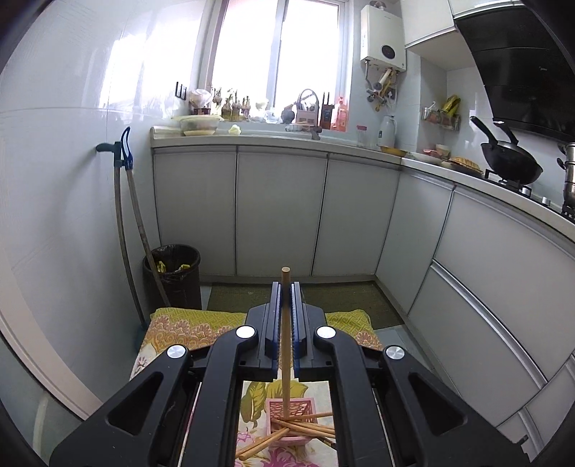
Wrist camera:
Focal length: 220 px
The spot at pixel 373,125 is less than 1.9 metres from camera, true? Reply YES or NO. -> YES
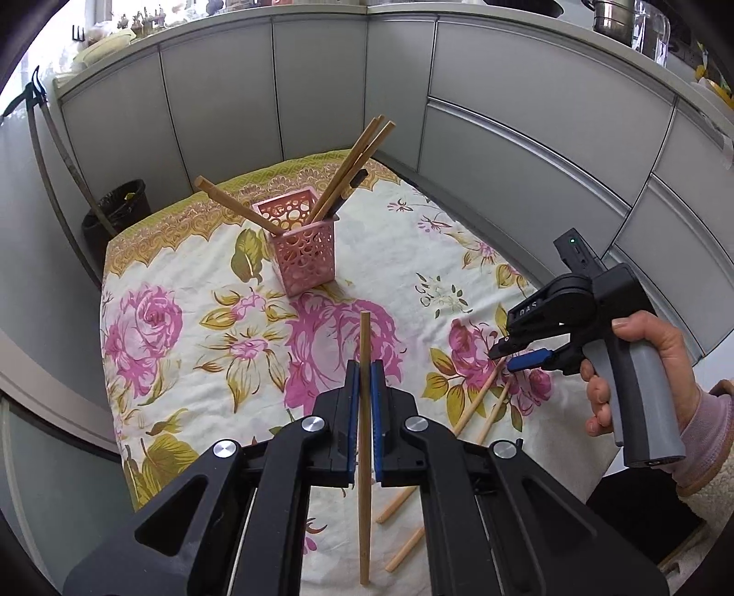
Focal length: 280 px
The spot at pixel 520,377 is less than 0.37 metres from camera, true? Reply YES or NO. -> YES
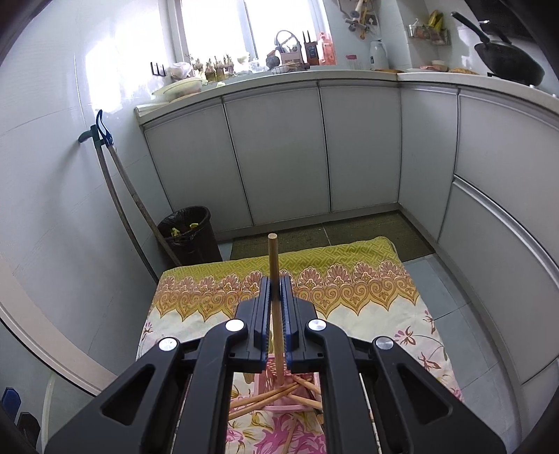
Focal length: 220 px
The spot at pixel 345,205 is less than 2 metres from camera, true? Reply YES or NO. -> YES
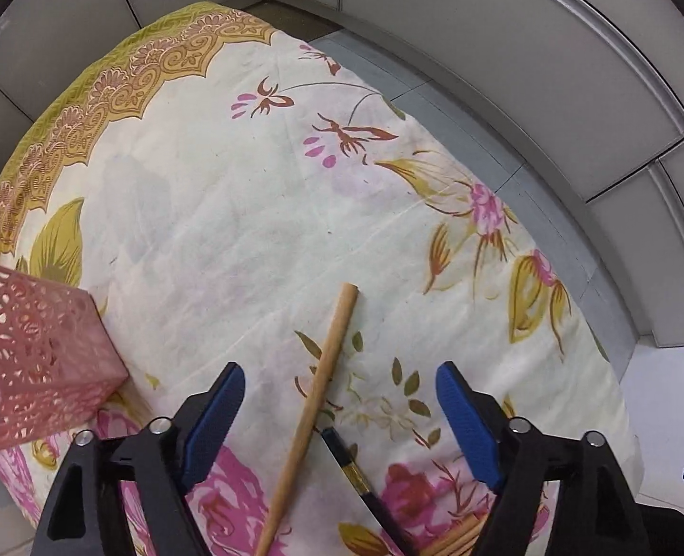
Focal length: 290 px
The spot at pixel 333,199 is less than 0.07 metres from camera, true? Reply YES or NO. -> NO
